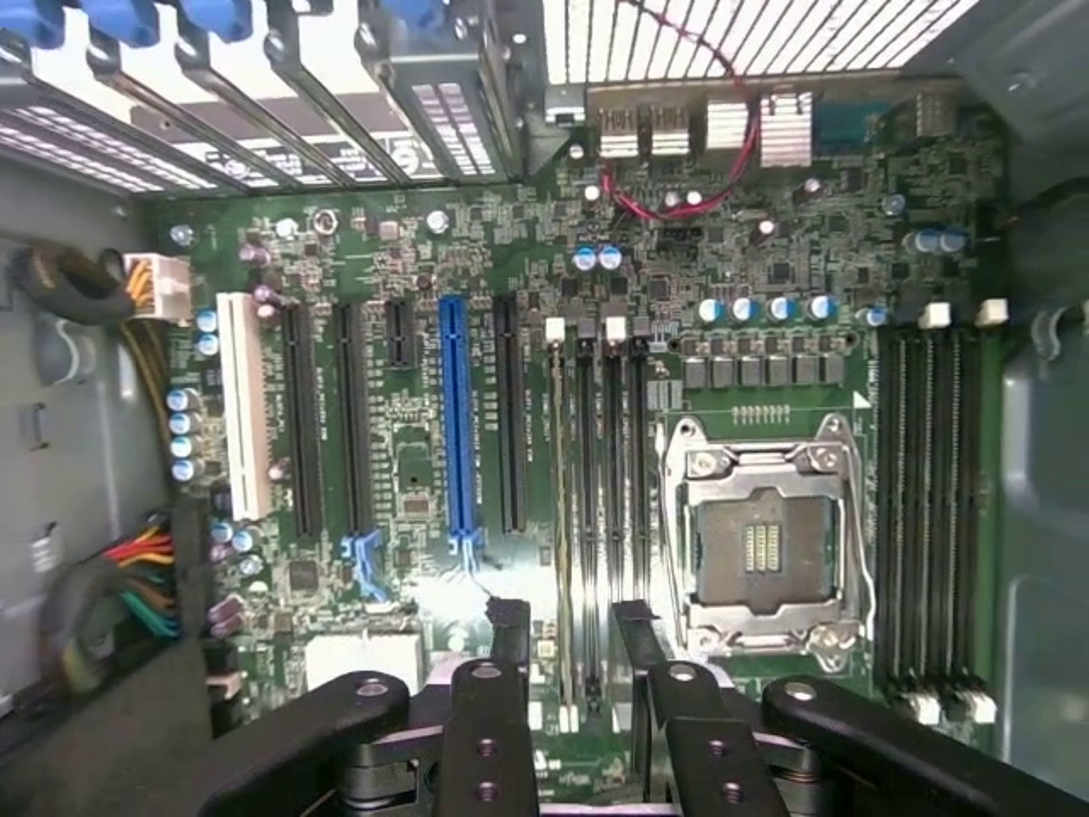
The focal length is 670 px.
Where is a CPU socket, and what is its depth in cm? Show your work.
Location: (766, 554)
Opposite edges: (764, 441), (769, 652)
Apparent size = √((769 − 764)² + (652 − 441)²) = 211 px
Real size ≈ 8.4 cm
Depth = focal length × real size / apparent size = 670 × 8.4 / 211 = 26.7 cm
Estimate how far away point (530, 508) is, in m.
0.264
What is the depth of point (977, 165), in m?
0.247
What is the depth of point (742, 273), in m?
0.253
